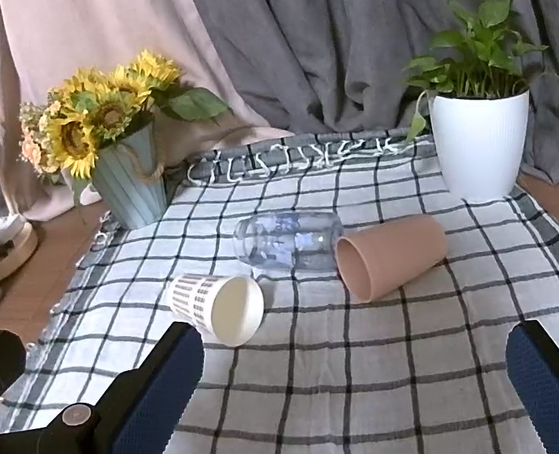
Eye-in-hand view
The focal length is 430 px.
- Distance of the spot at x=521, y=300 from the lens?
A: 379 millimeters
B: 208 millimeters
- A: 379 millimeters
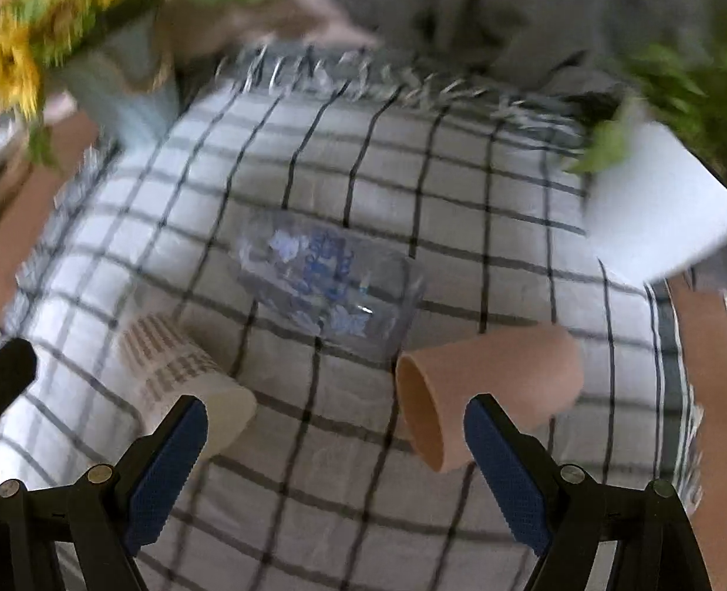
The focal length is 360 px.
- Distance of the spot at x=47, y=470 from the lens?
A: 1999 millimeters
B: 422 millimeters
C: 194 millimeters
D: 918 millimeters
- C: 194 millimeters
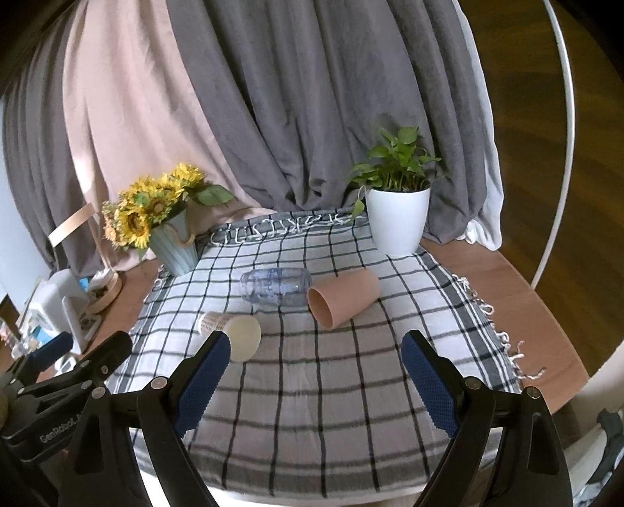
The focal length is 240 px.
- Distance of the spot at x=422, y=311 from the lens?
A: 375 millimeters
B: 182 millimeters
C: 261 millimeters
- A: 375 millimeters
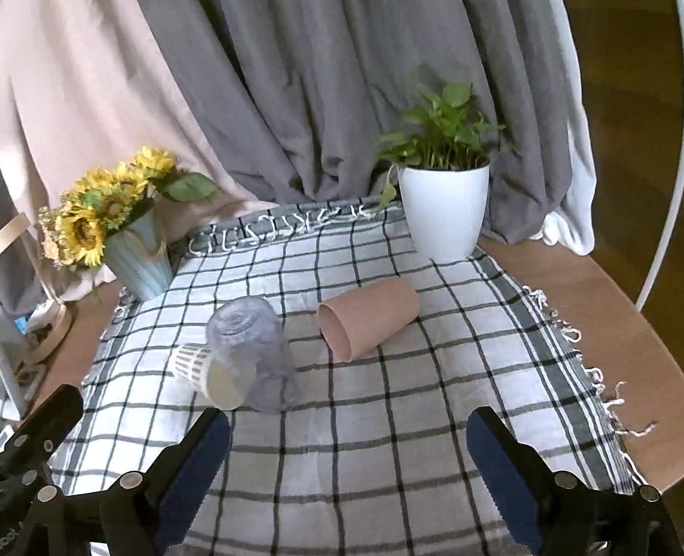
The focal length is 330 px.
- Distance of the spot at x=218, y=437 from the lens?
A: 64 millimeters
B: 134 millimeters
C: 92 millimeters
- C: 92 millimeters
